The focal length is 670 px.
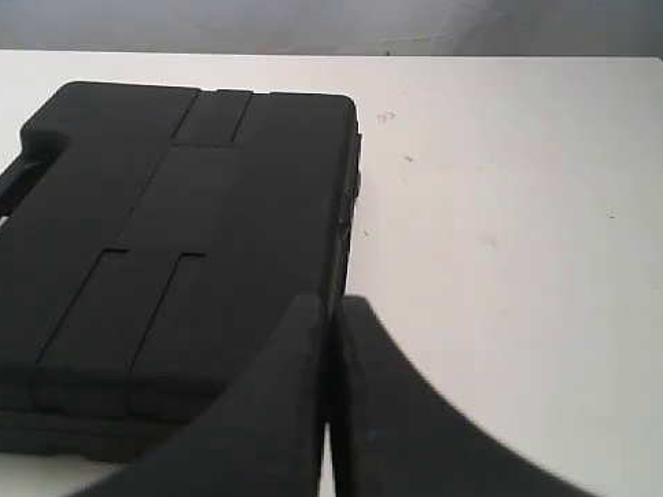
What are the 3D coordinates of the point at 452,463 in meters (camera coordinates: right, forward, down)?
(0.012, 0.068, 0.021)

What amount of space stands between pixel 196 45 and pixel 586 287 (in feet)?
2.50

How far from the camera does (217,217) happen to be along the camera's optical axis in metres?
0.36

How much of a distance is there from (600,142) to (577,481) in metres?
0.33

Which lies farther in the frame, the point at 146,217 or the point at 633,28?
the point at 633,28

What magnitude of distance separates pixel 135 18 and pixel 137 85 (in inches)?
21.98

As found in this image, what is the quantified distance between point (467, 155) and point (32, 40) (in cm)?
76.4

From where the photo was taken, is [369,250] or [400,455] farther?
[369,250]

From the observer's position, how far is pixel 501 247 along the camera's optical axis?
0.45m

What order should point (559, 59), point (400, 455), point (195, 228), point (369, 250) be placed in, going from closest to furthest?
1. point (400, 455)
2. point (195, 228)
3. point (369, 250)
4. point (559, 59)

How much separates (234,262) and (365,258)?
0.413ft

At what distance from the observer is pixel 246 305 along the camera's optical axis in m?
0.31

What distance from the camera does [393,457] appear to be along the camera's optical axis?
0.226 feet

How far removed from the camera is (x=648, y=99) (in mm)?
623

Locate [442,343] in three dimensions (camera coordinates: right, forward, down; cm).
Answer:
(6.1, 37.9, 5.2)

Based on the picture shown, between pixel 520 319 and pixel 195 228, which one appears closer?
pixel 195 228

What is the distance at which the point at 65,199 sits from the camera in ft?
1.22

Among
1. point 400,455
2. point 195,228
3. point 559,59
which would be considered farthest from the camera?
point 559,59

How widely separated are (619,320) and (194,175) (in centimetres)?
25.8

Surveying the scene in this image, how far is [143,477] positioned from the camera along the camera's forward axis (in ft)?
0.21

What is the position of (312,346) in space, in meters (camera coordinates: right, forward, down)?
(-0.003, 0.097, 0.014)

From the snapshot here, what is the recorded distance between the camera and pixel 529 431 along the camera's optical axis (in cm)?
33.5

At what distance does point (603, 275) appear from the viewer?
16.82 inches
